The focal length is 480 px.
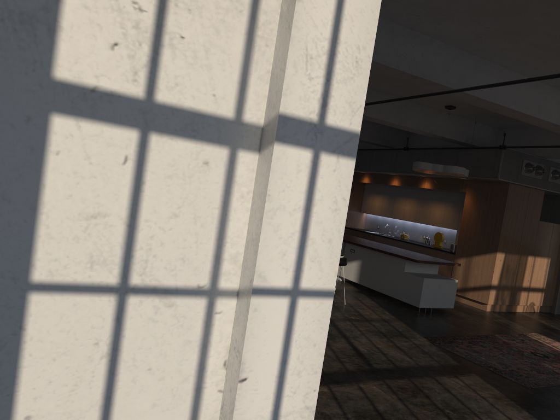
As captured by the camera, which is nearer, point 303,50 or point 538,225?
point 303,50

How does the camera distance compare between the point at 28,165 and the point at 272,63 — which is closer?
the point at 28,165

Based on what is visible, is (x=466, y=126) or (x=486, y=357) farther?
(x=466, y=126)

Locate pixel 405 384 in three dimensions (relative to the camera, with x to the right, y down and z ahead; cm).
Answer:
(112, 174, 515)

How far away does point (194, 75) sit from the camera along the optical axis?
6.15ft

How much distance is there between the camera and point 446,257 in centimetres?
1115

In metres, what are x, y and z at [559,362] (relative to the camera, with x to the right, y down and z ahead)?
(3.69, 2.03, 6.90)

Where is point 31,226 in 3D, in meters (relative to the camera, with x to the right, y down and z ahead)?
(-0.92, 0.02, 1.66)

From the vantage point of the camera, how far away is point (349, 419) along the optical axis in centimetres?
411

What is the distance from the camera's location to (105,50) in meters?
1.71

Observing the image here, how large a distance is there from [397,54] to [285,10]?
4.12m

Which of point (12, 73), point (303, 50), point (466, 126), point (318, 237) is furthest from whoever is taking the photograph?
point (466, 126)

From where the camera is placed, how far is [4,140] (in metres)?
1.60

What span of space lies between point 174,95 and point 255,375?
1172mm

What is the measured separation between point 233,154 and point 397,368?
4367mm

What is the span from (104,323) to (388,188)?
12.7m

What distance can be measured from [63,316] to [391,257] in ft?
27.3

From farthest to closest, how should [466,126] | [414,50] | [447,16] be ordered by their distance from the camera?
1. [466,126]
2. [414,50]
3. [447,16]

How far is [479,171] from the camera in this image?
998 cm

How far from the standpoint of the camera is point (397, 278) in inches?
371

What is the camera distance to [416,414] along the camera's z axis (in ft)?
14.5

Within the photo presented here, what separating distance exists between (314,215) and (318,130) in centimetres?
36

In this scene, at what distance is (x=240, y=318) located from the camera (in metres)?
2.02
